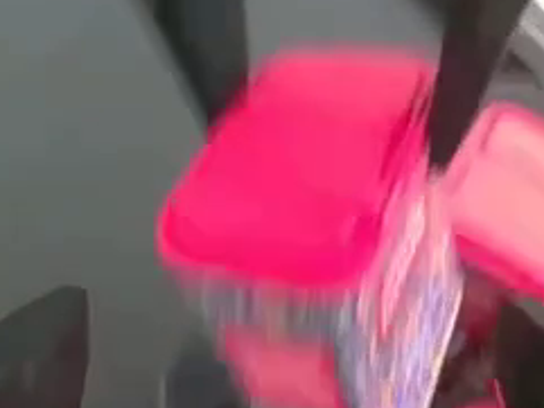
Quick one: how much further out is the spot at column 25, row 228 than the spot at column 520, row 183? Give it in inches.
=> 2.0 inches
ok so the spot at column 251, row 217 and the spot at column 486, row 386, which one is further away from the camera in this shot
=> The spot at column 486, row 386
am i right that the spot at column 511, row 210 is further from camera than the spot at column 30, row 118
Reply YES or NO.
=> NO
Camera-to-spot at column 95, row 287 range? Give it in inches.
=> 11.4 inches
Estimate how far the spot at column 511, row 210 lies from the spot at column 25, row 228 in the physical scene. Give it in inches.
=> 7.3 inches
